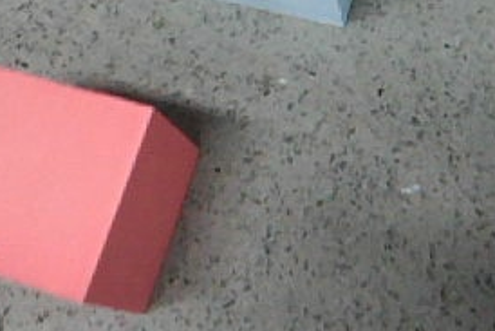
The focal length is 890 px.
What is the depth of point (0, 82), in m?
0.284
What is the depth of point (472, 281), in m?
0.299
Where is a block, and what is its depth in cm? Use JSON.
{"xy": [62, 179], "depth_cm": 27.1}
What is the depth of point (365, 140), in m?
0.319
